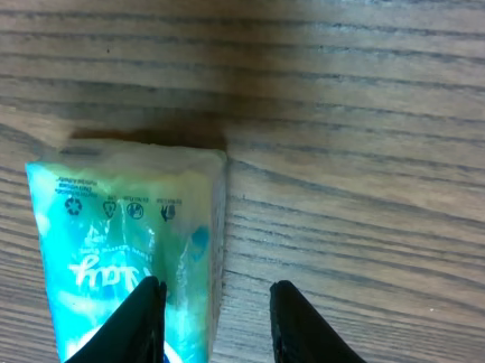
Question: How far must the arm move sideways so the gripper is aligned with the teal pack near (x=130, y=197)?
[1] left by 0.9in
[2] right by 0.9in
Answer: 1

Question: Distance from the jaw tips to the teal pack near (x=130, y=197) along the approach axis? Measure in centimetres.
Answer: 0.6cm.

